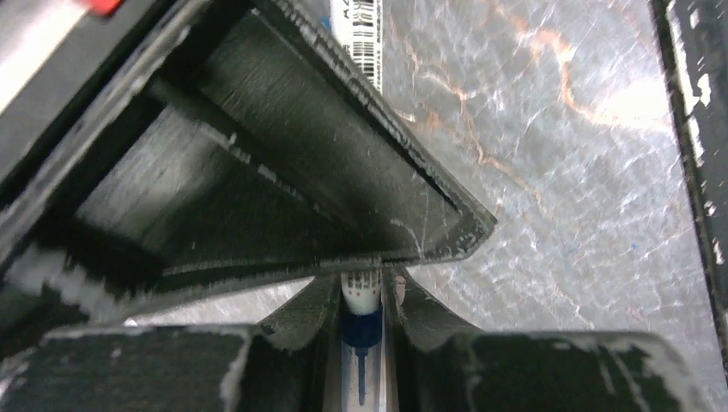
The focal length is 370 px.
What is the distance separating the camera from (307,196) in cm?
7.9

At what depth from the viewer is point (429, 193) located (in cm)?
9.0

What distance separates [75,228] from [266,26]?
5.2 centimetres

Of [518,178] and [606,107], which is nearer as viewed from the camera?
[606,107]

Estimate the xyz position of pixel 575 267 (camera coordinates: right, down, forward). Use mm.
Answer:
(153, 45, 275)

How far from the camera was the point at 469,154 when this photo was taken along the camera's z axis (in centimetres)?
27.1

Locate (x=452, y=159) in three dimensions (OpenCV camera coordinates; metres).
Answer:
(0.062, -0.036, 0.276)

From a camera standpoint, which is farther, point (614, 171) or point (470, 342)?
point (614, 171)

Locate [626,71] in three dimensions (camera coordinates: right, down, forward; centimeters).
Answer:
(15.0, -7.9, 21.5)

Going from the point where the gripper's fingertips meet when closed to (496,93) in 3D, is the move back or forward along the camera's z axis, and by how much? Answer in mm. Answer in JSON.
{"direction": "forward", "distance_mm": 97}

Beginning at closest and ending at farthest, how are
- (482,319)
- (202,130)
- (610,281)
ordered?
(202,130), (610,281), (482,319)

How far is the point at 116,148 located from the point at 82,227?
0.020m

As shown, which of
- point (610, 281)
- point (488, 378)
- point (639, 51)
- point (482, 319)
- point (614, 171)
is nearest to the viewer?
point (488, 378)

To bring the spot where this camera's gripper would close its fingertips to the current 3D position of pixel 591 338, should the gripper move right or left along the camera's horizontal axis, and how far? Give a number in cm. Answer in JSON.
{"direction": "right", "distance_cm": 2.3}

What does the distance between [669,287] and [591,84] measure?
0.500ft

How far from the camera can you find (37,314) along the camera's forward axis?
6.9cm

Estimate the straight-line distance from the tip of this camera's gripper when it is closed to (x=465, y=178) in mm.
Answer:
155

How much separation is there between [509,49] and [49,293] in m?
0.250

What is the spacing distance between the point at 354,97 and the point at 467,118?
0.205m

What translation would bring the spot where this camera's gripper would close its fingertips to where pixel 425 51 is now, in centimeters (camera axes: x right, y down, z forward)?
(4.0, -12.5, 10.3)

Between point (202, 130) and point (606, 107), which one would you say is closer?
point (202, 130)

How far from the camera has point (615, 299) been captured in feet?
0.896

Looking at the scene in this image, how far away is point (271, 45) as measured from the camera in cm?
6.8

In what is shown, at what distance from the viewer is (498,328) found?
1.064ft

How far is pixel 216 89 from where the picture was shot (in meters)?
0.069

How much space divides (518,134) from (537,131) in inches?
0.49

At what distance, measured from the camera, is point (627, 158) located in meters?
0.232
